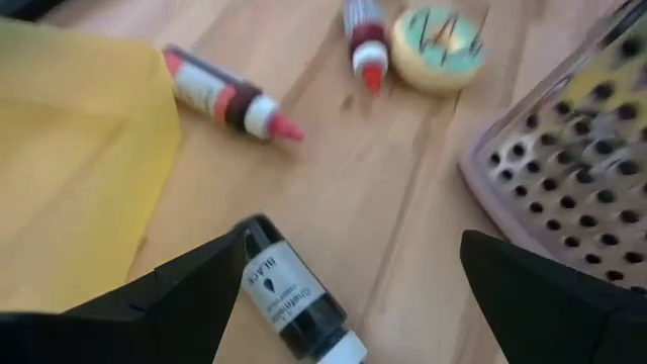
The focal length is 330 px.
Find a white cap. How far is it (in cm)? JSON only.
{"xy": [347, 347], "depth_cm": 16.5}
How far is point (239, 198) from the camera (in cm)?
22.4
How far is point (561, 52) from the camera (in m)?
0.319
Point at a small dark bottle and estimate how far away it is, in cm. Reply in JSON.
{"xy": [301, 309], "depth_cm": 16.4}
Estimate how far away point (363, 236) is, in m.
0.219
